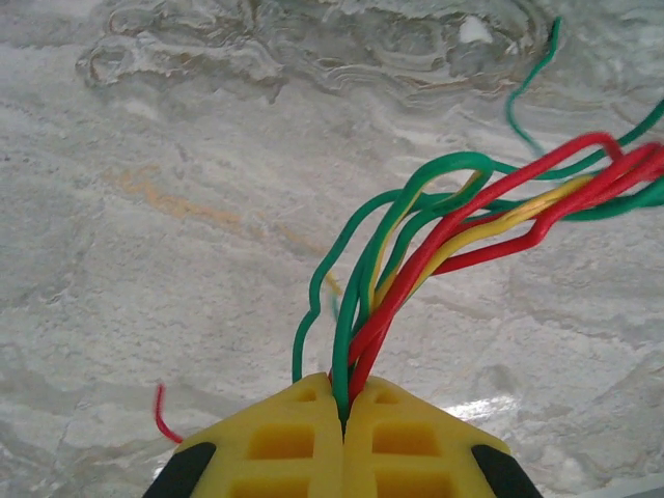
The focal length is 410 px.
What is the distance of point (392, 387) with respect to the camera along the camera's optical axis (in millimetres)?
85

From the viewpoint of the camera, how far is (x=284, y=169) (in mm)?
223

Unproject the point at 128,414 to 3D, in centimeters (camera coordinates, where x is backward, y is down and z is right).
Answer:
(-20.3, 8.3, -10.5)

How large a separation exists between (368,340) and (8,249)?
20.4 centimetres

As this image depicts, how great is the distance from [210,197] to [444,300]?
0.470ft

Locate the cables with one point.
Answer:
(432, 247)

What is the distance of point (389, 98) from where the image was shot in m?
0.237

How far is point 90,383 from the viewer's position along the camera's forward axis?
0.657 ft

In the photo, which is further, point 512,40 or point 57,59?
point 512,40

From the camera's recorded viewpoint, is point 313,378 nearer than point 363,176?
Yes

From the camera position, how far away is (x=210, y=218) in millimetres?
215

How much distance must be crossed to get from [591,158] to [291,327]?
0.212 meters

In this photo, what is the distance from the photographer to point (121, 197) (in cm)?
20.7

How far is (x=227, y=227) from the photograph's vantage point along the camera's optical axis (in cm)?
21.6

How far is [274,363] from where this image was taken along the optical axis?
0.217 meters

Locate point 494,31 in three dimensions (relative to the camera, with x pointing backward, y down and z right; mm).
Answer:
(-252, -136, 98)

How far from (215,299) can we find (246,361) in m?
0.037

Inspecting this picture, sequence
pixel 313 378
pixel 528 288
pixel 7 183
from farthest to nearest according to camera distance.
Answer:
1. pixel 528 288
2. pixel 7 183
3. pixel 313 378
